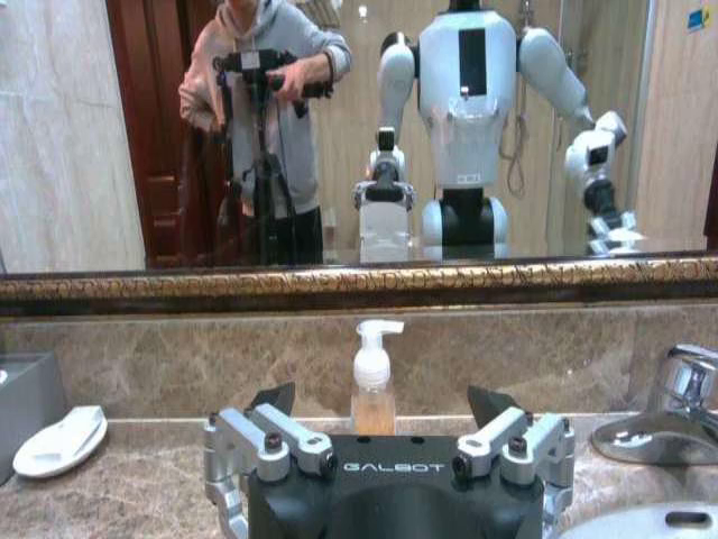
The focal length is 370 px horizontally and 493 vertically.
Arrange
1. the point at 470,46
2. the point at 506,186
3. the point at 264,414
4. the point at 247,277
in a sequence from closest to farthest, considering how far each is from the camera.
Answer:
the point at 264,414
the point at 247,277
the point at 470,46
the point at 506,186

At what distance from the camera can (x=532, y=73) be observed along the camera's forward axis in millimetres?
1001

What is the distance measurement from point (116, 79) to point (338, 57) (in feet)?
2.24

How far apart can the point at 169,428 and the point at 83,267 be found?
0.58 meters

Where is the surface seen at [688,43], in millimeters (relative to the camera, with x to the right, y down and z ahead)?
(1467, -773, 1634)

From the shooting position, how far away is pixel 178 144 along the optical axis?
1.67 m

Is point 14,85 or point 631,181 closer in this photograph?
point 14,85

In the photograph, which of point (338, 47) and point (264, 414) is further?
point (338, 47)

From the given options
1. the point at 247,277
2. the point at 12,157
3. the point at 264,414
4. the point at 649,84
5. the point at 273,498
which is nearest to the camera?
the point at 273,498

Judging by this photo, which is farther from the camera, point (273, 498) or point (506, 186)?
point (506, 186)

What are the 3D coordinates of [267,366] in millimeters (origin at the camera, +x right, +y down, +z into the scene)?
(-138, 101, 513)

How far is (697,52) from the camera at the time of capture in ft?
5.22

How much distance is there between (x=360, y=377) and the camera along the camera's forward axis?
39.4 centimetres

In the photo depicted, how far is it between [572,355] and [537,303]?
7.5 cm

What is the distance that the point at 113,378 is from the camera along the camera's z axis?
531 mm

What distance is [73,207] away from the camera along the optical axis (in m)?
0.86

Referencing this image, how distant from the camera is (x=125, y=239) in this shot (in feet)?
3.37

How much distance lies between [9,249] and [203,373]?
54.0cm

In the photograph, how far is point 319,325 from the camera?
499 millimetres

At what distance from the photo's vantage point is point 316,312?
498 millimetres

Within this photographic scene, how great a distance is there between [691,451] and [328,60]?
1195 mm

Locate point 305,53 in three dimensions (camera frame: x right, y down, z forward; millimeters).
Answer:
(-227, -634, 1395)

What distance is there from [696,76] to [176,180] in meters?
2.38
